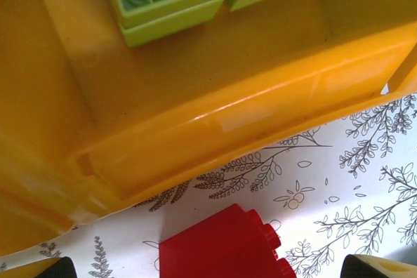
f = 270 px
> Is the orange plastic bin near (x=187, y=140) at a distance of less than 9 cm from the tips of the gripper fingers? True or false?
true
